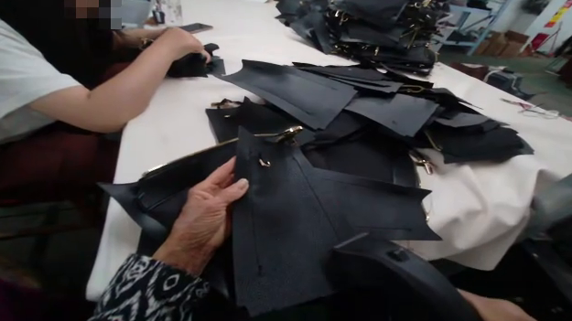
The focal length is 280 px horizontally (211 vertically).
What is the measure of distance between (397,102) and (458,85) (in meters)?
0.66

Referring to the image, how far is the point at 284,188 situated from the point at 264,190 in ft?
0.09

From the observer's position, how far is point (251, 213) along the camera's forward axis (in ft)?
1.08

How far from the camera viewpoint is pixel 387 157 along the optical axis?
504 mm

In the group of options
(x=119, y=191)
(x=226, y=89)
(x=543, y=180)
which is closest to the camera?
(x=119, y=191)

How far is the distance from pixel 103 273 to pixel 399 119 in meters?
0.50

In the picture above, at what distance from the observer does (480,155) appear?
0.52 m

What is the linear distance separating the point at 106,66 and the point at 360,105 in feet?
1.95

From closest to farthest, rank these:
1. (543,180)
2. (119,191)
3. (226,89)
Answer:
(119,191)
(543,180)
(226,89)

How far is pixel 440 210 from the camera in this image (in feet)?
1.50

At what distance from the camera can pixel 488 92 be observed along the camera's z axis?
98.0cm

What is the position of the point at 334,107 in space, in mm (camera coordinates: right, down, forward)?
(90, -132, 516)

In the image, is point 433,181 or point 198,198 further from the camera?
point 433,181

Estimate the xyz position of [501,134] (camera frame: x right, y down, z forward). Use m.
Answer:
(0.462, -0.074, 0.570)

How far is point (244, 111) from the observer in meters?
0.59

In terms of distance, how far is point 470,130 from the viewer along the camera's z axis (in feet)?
1.68

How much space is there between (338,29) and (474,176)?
0.98 metres

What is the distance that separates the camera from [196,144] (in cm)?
51.1

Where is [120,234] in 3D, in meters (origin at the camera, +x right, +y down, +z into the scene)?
(-0.193, 0.115, 0.360)

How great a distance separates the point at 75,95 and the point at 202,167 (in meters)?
0.32

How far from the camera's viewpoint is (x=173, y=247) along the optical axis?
0.29 meters

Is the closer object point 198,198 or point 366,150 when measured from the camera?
point 198,198

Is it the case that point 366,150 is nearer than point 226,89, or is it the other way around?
point 366,150
